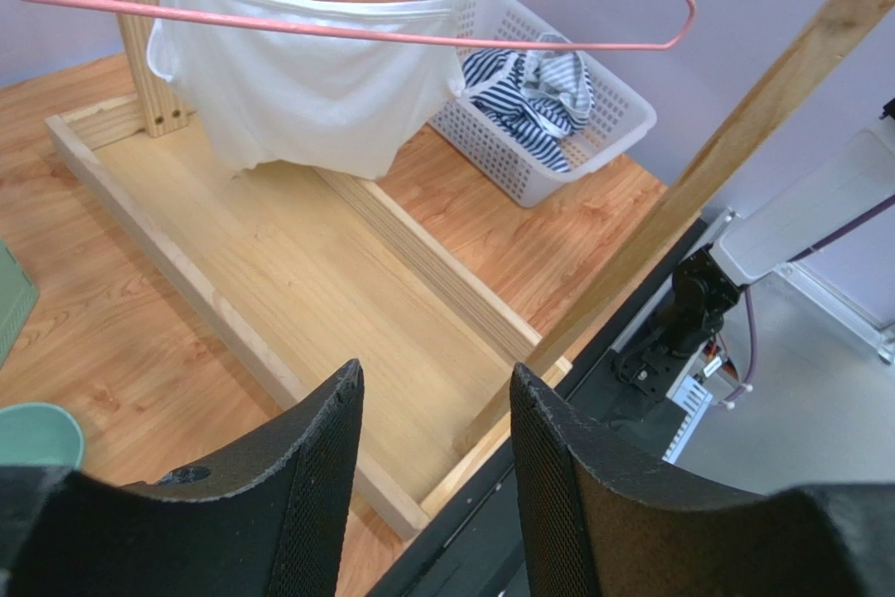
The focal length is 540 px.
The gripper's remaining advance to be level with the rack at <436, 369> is 23 cm.
